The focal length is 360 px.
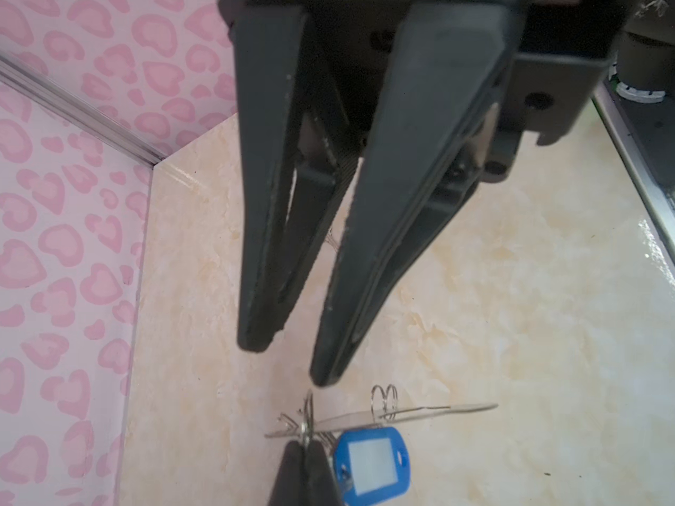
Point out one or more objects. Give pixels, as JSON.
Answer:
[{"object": "blue tag", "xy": [374, 468]}]

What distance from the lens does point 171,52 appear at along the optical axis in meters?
0.594

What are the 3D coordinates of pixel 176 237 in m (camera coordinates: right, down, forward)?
(-0.300, -0.026, 0.632)

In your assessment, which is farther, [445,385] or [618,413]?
[445,385]

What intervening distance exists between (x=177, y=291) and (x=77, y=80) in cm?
40.3

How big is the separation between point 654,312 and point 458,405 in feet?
0.546

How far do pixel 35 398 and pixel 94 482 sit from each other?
0.156m

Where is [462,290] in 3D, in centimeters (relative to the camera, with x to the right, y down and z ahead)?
(12.3, 3.6, 37.4)

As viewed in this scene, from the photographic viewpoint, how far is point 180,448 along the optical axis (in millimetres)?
484

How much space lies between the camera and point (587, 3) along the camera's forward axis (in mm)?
83

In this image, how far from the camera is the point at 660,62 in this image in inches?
11.82

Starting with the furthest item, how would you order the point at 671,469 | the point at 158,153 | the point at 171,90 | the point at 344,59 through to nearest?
the point at 158,153
the point at 171,90
the point at 671,469
the point at 344,59

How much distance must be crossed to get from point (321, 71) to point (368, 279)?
0.053 m

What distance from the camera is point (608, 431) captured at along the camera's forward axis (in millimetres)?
295

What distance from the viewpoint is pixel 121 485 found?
519mm

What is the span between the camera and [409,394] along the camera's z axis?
14.46 inches

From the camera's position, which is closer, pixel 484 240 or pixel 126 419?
pixel 484 240

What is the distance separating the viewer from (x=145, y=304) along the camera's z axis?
61.9 centimetres
